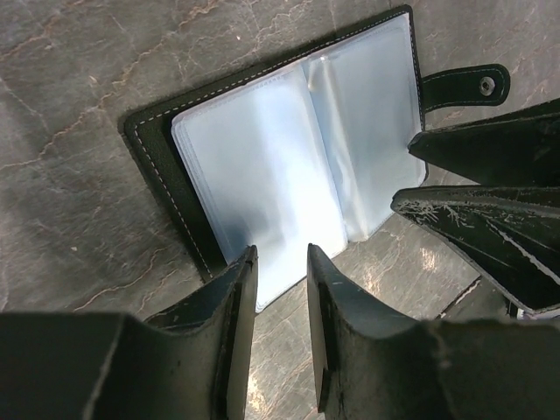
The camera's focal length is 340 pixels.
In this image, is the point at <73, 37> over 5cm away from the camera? Yes
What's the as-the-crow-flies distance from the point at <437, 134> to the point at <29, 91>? Approx. 17cm
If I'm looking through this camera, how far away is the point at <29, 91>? Approx. 10cm
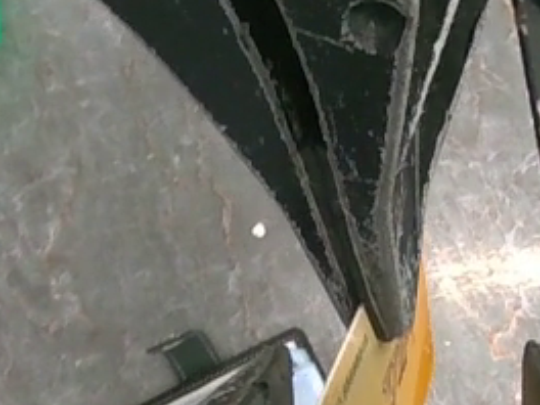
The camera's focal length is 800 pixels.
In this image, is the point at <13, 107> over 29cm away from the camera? Yes
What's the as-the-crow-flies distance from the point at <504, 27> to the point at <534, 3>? Approx. 2cm
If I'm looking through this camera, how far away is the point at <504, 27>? Approx. 44cm
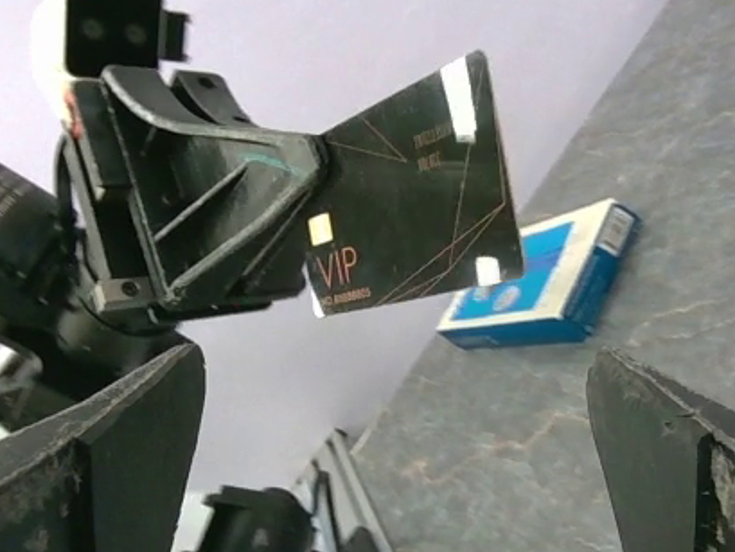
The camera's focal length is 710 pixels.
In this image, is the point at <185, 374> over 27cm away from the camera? No
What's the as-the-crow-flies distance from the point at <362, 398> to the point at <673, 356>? Approx. 46cm
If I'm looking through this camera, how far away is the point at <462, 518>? Approx. 52cm
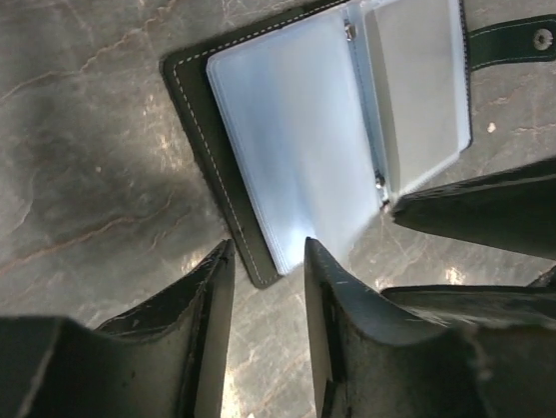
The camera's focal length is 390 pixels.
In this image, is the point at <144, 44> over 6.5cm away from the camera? Yes
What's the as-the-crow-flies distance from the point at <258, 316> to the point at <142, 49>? Approx. 12cm
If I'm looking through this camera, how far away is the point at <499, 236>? Approx. 13cm
